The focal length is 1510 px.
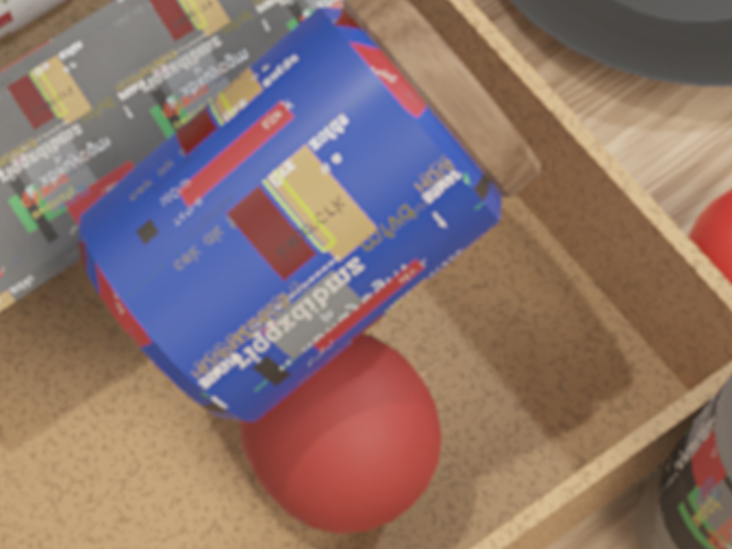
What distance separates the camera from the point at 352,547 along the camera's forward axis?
1.773ft

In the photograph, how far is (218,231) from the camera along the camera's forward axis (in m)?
0.43

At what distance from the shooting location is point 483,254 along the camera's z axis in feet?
1.93

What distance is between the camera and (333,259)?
436mm

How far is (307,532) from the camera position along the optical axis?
0.54 metres

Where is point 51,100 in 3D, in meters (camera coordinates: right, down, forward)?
(-0.107, -0.059, 0.509)

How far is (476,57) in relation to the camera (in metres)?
0.56

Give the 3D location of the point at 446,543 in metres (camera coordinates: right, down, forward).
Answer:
(0.029, 0.096, 0.542)

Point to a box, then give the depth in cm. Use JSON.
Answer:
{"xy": [68, 126], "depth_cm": 51.0}

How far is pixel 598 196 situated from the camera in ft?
1.77

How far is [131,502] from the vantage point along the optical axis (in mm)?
544

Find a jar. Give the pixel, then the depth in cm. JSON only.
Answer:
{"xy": [303, 202], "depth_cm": 43.1}
